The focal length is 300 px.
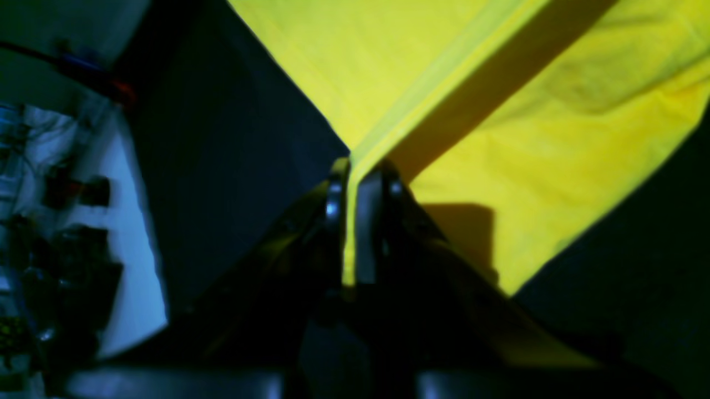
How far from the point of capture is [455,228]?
6.16 inches

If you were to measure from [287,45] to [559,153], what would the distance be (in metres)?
0.234

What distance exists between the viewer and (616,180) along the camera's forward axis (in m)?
0.130

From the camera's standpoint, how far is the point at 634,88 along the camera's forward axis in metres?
0.129

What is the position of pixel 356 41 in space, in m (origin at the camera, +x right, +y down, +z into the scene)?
(-0.003, -0.119, 0.222)

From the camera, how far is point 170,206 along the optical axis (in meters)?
0.361

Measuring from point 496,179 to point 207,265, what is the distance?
0.279 m

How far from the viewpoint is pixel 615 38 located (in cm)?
13.0

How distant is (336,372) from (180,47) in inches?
16.95

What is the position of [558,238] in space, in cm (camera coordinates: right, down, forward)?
(9.2, 1.7, 14.0)

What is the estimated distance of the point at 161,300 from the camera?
1.134ft

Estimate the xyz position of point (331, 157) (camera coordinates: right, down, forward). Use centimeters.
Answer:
(-2.2, -3.4, 22.5)

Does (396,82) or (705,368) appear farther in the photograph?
(396,82)

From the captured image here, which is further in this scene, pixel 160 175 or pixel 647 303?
pixel 160 175

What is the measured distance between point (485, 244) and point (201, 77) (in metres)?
0.364

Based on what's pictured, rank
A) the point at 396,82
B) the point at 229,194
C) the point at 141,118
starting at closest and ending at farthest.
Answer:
the point at 396,82
the point at 229,194
the point at 141,118

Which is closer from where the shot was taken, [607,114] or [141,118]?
[607,114]

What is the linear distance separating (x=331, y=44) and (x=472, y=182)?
0.527ft

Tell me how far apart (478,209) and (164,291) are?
0.357m

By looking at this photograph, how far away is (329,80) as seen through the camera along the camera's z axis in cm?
23.5

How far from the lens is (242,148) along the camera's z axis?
29.1 cm

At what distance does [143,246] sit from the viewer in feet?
1.271

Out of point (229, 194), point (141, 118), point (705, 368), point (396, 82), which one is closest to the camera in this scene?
point (705, 368)
